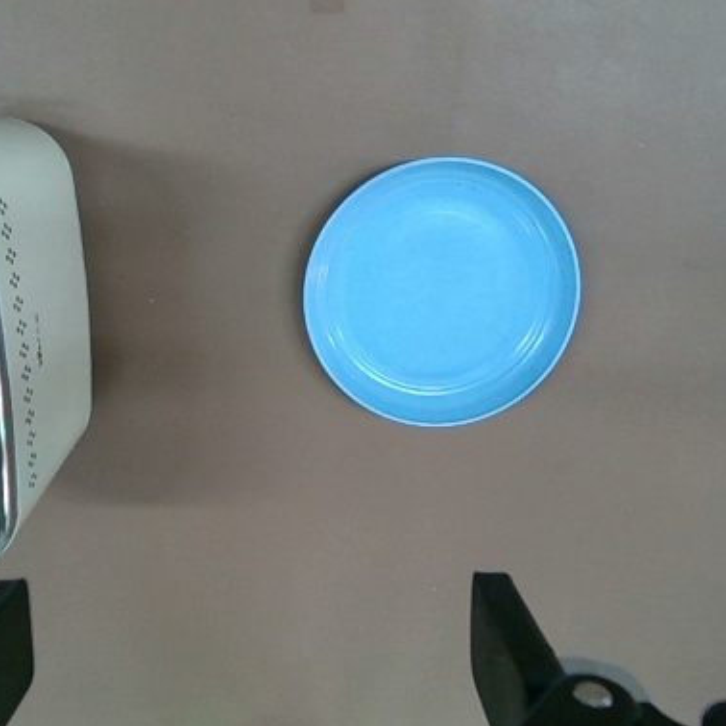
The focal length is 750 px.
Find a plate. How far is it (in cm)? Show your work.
Pixel: (440, 294)
Opposite edges: (304, 291), (579, 291)
Span in the image = 579 − 304 = 275 px
Real span ≈ 19.9 cm
Depth = focal length × real span ÷ span in the image = 750 × 19.9 ÷ 275 = 54.3 cm
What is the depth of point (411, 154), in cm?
52.8
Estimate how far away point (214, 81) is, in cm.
51.3
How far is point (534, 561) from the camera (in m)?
0.616
